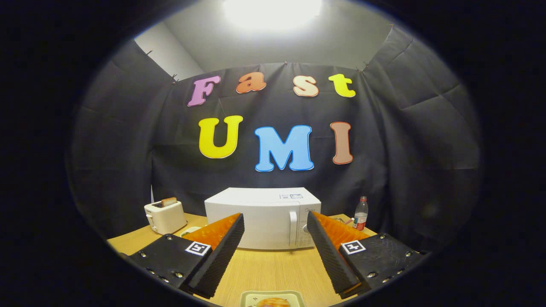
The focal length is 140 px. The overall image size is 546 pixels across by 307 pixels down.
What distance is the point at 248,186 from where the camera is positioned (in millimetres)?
791

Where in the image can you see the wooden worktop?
(273, 268)

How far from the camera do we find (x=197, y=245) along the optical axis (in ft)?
0.212

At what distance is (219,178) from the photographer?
78.7 centimetres

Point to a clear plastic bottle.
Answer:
[361,215]

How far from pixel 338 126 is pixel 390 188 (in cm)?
59.0

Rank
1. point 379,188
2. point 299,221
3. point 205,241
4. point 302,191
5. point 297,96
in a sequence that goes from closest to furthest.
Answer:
1. point 205,241
2. point 299,221
3. point 302,191
4. point 379,188
5. point 297,96

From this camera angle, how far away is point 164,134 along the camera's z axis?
0.773 meters

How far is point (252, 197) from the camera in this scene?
20.22 inches

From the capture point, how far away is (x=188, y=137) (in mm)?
800

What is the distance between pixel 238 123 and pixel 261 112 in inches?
6.46

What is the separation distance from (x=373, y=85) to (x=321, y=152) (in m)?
0.831

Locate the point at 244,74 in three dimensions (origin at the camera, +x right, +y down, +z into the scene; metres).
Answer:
(-0.253, -0.763, 0.888)

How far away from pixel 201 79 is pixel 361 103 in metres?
1.311

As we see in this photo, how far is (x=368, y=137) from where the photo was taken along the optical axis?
78.3 cm

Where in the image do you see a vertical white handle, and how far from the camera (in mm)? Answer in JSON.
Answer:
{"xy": [293, 228], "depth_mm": 404}

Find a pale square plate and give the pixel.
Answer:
(247, 296)

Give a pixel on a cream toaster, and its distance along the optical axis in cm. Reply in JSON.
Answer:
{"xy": [166, 216], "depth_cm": 40.8}

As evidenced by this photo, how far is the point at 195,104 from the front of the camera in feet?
2.763

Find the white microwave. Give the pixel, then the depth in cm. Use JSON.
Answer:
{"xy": [259, 217], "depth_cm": 40.9}

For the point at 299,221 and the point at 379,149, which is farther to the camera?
the point at 379,149

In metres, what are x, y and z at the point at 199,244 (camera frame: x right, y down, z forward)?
(-0.052, 0.067, 0.066)
